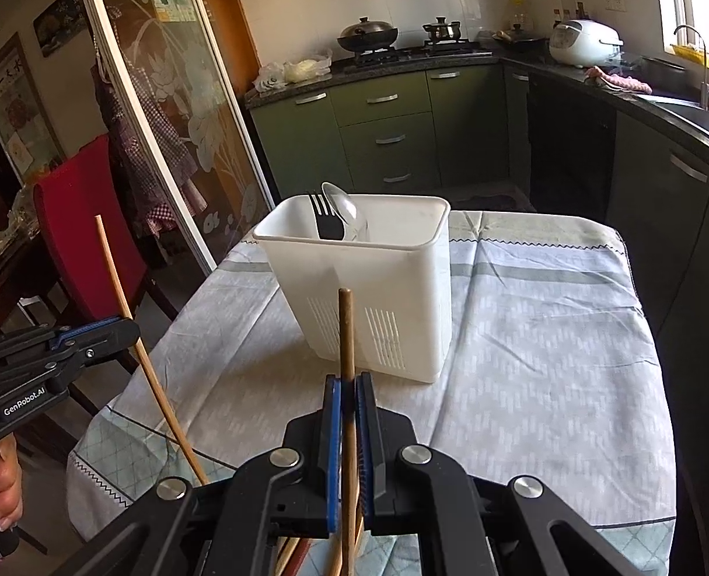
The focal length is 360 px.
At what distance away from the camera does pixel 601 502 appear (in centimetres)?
18.9

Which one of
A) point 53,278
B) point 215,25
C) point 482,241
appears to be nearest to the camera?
point 482,241

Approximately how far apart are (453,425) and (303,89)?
1652 millimetres

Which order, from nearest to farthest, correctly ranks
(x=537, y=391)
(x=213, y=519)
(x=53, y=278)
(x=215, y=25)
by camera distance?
(x=213, y=519)
(x=537, y=391)
(x=215, y=25)
(x=53, y=278)

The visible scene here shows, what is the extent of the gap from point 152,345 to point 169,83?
1.22 m

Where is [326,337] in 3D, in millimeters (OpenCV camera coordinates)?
(-26, 45, 327)

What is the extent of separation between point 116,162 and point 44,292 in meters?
1.14

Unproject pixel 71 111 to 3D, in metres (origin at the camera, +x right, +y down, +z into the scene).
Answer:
(-2.119, -1.375, 1.837)

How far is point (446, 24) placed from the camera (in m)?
1.48

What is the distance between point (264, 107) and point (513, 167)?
131.0 centimetres

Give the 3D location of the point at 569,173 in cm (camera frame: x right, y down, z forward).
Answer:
(81.1, -43.8, 113.3)

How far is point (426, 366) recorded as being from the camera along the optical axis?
0.30 meters

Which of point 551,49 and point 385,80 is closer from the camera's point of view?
point 551,49

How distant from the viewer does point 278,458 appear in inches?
2.98

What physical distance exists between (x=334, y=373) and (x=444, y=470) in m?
0.28

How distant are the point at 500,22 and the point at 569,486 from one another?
2404mm

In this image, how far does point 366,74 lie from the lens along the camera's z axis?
146.8cm

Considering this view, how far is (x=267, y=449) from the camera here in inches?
11.74

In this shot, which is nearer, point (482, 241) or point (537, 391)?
point (537, 391)

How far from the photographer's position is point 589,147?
936mm

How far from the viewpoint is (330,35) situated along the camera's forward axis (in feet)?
5.68

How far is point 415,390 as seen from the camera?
1.030 feet

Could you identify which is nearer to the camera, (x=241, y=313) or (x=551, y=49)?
(x=241, y=313)
